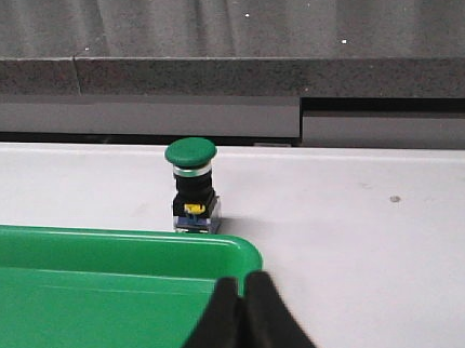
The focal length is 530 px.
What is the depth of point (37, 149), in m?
0.579
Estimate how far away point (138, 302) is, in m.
0.364
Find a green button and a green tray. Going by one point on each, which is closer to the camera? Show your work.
Green button: pixel (189, 152), depth ≈ 38.8 cm
Green tray: pixel (36, 331), depth ≈ 34.5 cm
Compare the depths: 34.5 < 38.8
Closer: green tray
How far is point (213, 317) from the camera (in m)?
0.093
